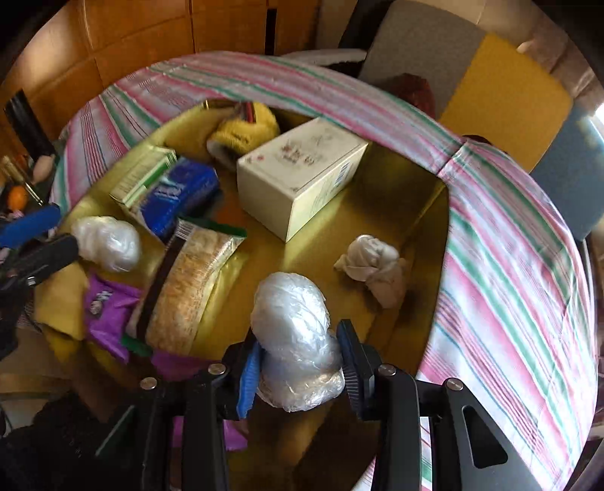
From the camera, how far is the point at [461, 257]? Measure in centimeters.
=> 19.5 cm
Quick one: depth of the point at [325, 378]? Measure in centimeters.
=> 9.7 cm
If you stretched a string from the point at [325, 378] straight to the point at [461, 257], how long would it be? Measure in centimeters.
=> 19.1 cm
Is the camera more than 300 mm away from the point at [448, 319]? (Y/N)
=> N
